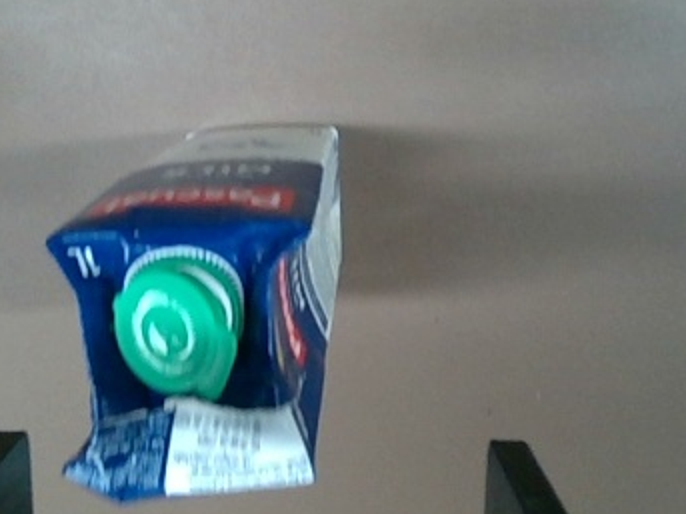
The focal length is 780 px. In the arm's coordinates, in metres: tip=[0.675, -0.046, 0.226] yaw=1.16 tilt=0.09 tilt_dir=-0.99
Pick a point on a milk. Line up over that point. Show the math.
Milk: at (213, 311)
Spot straight below the gripper: (272, 421)
Error right in the image ≈ -0.013 m
Error up in the image ≈ 0.029 m
Image right, in the arm's axes = (cos(yaw), sin(yaw)) = (cos(1.16), sin(1.16)) = (0.399, 0.917)
Image up, in the arm's axes = (-sin(yaw), cos(yaw)) = (-0.917, 0.399)
Move = error right × image right + error up × image up = -0.013 × (0.399, 0.917) + 0.029 × (-0.917, 0.399) = (-0.032, 0.000) m
Goal = tip + move = (0.675, -0.046) + (-0.032, 0.000) = (0.643, -0.046) m
Length of the move = √((-0.032)² + 0.000²) = 0.032 m
Lined up already (within 0.02 m)? 0.032 ≥ 0.02, so no
